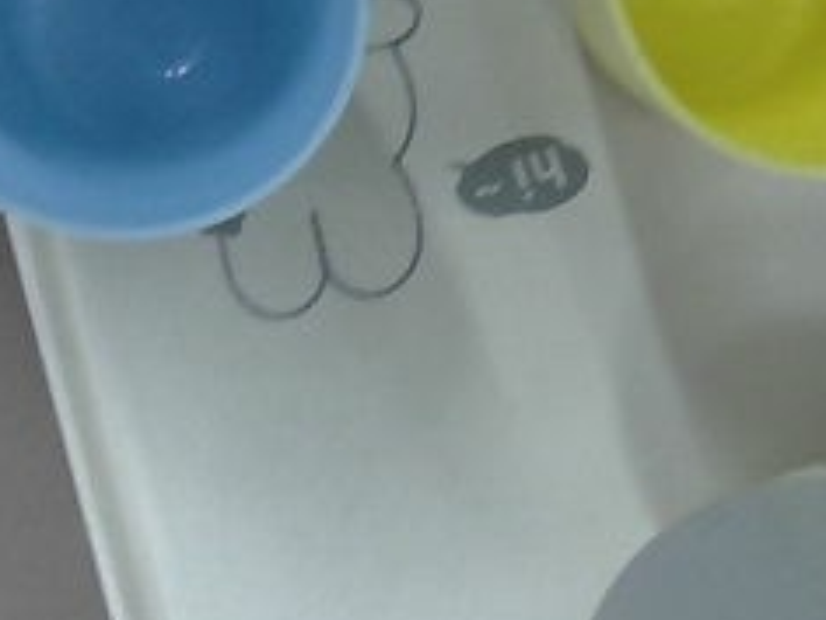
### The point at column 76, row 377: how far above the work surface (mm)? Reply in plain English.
Measured up from the work surface, the point at column 76, row 377 is at 0 mm.

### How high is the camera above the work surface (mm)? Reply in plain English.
The lens's height over the work surface is 337 mm.

